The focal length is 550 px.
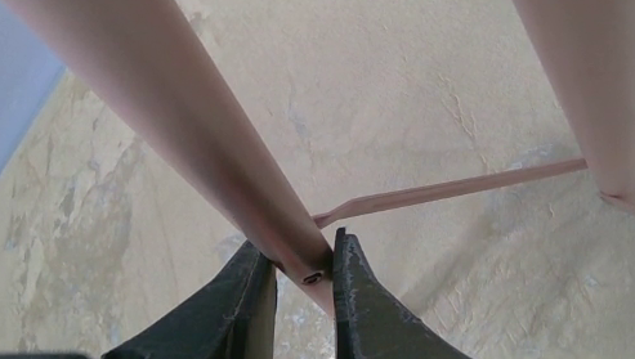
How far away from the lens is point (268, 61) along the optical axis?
35.5 cm

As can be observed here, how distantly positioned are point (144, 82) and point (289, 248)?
5.9 cm

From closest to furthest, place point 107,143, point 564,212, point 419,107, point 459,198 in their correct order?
point 564,212 < point 459,198 < point 419,107 < point 107,143

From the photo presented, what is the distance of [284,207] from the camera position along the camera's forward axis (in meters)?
0.11

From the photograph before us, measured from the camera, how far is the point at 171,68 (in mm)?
74

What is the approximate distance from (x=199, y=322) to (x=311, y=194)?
23.1 cm

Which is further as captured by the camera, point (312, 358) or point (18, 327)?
point (18, 327)

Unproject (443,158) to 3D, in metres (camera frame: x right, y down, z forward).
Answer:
(0.065, -0.011, 0.282)

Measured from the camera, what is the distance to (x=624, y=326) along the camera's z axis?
228mm

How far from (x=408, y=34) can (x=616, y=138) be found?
182 millimetres

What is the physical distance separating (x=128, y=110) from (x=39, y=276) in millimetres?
407

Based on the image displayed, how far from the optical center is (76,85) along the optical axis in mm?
456

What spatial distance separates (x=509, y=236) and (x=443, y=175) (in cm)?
4.4

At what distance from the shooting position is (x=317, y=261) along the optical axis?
0.13 meters

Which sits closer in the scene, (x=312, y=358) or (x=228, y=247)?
(x=312, y=358)

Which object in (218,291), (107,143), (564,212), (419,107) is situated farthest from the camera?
(107,143)

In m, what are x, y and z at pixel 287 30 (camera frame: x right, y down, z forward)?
(-0.019, -0.096, 0.352)

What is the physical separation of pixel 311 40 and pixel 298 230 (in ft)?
0.79

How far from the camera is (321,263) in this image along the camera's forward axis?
0.13m

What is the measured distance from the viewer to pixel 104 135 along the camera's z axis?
0.42 metres

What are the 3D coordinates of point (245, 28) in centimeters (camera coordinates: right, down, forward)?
(-4.9, -10.2, 37.1)

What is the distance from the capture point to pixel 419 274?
277 millimetres

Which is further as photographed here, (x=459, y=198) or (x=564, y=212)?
(x=459, y=198)
